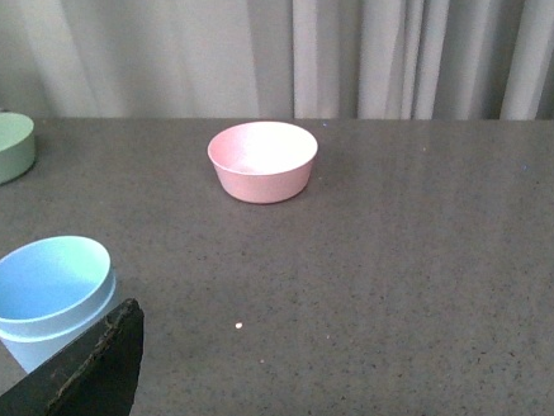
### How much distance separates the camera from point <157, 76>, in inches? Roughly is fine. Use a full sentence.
Point <157, 76> lies at roughly 29 in from the camera.

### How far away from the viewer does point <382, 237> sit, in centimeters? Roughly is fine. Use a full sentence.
In this image, the depth of point <382, 237> is roughly 49 cm.

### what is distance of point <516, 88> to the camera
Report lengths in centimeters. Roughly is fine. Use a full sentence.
The estimated depth of point <516, 88> from the camera is 68 cm.

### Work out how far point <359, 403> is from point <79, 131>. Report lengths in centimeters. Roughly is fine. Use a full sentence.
The Euclidean distance from point <359, 403> to point <79, 131> measures 55 cm.

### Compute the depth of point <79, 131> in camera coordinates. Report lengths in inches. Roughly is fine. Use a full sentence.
The camera is separated from point <79, 131> by 28 in.

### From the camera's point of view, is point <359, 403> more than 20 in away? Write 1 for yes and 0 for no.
0

